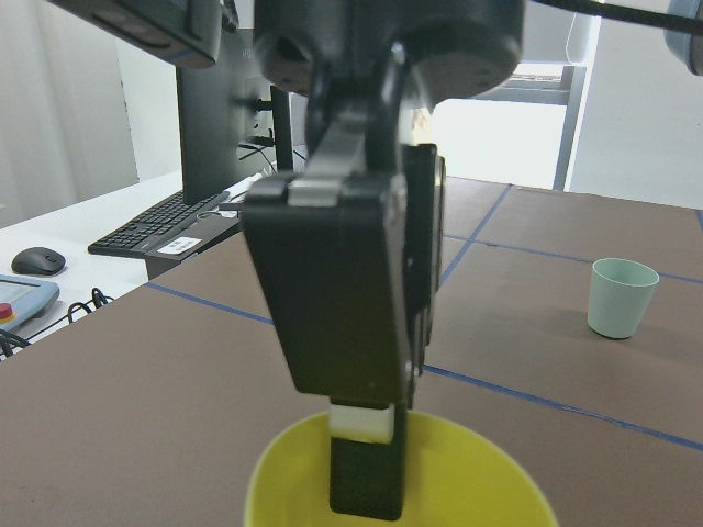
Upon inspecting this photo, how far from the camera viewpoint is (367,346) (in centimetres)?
14.7

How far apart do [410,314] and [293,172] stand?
2.63 inches

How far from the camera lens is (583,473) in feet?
1.508

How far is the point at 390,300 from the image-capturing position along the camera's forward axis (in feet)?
0.439

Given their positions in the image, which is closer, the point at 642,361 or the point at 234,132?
the point at 642,361

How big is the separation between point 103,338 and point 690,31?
2.142 ft

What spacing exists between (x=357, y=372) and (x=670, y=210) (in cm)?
117.8

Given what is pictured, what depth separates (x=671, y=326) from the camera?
68.3 cm

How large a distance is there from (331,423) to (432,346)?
494 millimetres

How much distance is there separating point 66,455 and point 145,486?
93 millimetres

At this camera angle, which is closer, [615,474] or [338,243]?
[338,243]

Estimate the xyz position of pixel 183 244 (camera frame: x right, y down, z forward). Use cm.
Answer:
(-32.9, -4.2, 100.0)

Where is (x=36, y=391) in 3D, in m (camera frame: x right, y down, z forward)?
(-0.341, 0.136, 0.550)

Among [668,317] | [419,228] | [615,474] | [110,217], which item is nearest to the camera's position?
[419,228]

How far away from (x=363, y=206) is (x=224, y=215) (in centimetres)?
108.5

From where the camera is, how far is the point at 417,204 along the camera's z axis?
167mm

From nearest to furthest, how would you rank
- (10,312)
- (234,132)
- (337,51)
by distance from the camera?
(337,51) < (10,312) < (234,132)

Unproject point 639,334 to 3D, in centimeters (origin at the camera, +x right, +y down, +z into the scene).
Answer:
(37.7, 9.0, 66.6)

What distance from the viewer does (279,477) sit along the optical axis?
16.6 cm

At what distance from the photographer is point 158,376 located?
578 mm

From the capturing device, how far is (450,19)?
141mm

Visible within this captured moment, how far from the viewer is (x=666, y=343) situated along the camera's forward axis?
0.649 m

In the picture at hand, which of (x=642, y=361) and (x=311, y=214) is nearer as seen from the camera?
(x=311, y=214)
